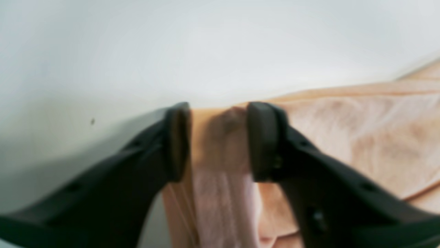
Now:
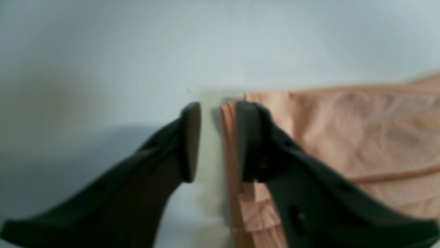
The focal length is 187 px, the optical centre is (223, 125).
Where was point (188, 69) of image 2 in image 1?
[90, 77]
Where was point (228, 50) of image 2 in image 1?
[152, 41]
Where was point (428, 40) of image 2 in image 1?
[434, 16]
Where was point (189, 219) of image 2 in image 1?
out of view
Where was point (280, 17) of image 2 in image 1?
out of view
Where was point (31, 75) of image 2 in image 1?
out of view
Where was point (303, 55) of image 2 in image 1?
[268, 45]
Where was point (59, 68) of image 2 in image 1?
out of view
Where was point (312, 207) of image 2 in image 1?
on the gripper
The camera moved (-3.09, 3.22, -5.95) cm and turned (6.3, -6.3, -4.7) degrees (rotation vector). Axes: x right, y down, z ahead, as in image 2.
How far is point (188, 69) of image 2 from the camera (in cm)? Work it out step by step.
Match in image 1: (90, 77)
Lens distortion: small
With the camera's turn undone = (90, 77) rotated by (-6.3, 6.3, 4.7) degrees = (125, 92)
Parallax in x = 125 - 188 = -63 px
Pixels from centre = 125 - 223 = -98 px
Depth = (focal length × move right - pixels from centre × move ahead) / parallax = (187 × (-3.09) - (-98) × (-5.95)) / (-63) = (-577.83 - 583.1) / (-63) = -1160.93 / (-63) = 18.4 cm
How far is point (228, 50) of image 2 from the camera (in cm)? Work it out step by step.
Match in image 1: (152, 41)
Lens distortion: small
With the camera's turn undone = (152, 41) rotated by (-6.3, 6.3, 4.7) degrees = (183, 63)
Parallax in x = 183 - 228 = -45 px
Pixels from centre = 183 - 223 = -40 px
Depth = (focal length × move right - pixels from centre × move ahead) / parallax = (187 × (-3.09) - (-40) × (-5.95)) / (-45) = (-577.83 - 238) / (-45) = -815.83 / (-45) = 18.1 cm
